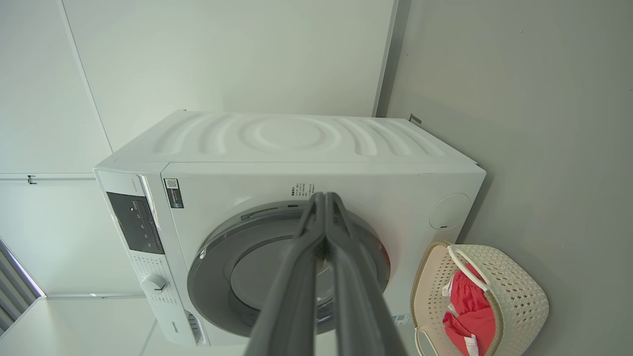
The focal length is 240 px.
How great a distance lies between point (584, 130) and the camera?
339 mm

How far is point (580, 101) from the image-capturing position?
1.112 ft

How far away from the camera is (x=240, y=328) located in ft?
1.936

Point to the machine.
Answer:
(296,143)

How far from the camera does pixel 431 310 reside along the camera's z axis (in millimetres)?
570

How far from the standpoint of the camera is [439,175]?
46.8 cm
